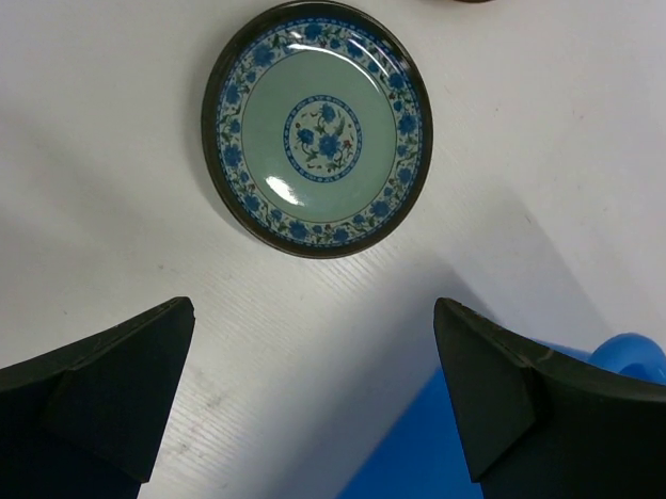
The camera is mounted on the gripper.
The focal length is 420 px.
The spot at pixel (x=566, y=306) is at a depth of 39 centimeters.
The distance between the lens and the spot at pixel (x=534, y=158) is 34 centimeters.
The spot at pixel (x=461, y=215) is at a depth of 32 centimeters.
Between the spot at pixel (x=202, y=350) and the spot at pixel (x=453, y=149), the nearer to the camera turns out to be the spot at pixel (x=202, y=350).
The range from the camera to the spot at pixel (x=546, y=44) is 33 centimeters.
